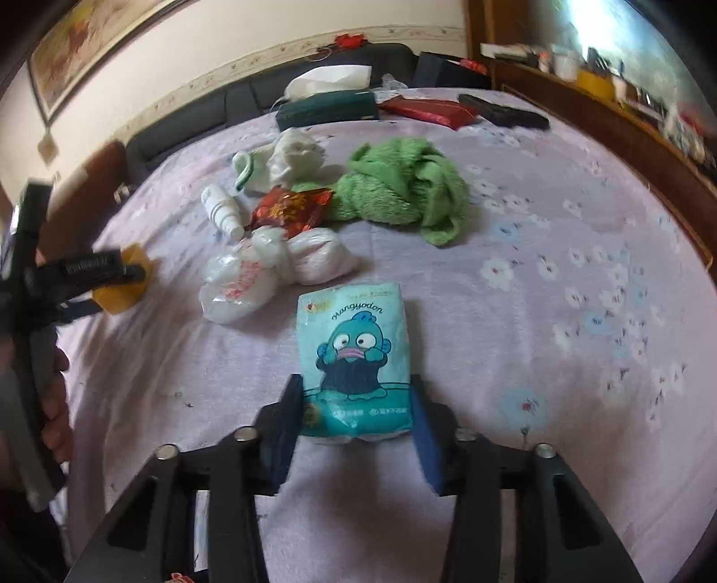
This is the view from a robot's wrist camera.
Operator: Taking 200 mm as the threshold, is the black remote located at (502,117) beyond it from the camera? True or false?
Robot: true
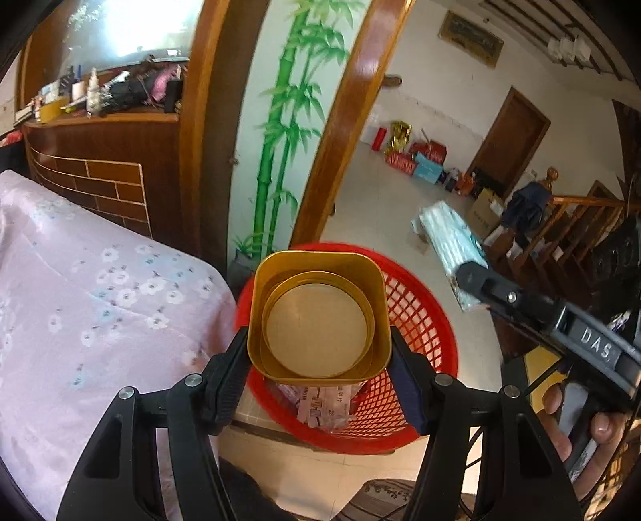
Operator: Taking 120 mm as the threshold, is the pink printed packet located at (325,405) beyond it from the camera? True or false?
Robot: true
